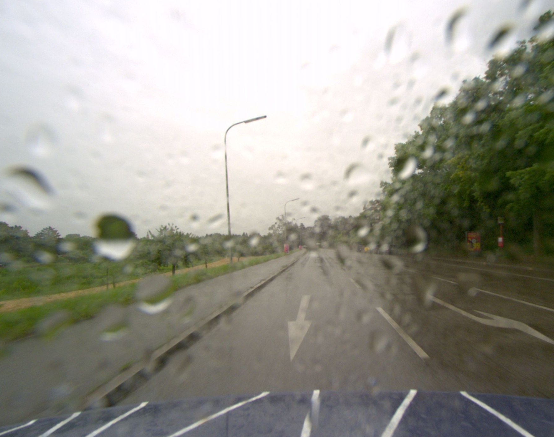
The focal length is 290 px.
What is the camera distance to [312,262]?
82.6ft

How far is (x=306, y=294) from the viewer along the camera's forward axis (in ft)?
30.4

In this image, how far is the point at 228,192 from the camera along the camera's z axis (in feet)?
55.7

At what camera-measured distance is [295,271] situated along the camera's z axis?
1734cm

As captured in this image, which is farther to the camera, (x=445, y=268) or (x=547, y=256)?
(x=547, y=256)

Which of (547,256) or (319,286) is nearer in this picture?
(319,286)

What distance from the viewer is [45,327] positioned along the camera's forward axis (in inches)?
212

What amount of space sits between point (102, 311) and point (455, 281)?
449 inches

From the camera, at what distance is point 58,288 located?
34.6m

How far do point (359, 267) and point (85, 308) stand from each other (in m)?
14.6

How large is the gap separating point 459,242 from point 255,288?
26957 mm

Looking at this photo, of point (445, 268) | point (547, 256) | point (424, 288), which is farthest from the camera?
point (547, 256)

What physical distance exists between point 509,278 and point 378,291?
617 centimetres

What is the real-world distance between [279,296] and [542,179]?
11.3m

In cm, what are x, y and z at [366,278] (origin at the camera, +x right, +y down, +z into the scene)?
(416, 274, 1247)

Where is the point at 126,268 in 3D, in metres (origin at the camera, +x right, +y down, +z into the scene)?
(-28.56, 10.12, 59.80)

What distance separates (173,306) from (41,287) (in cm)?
3456

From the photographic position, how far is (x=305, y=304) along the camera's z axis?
7670 millimetres

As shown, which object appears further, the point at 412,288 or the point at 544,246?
the point at 544,246

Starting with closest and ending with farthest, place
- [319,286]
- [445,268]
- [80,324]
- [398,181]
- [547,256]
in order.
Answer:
[80,324]
[319,286]
[445,268]
[547,256]
[398,181]

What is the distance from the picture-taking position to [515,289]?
802 cm

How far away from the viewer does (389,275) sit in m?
13.0

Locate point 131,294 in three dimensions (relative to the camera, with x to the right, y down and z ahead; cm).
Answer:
(-370, 202, 794)
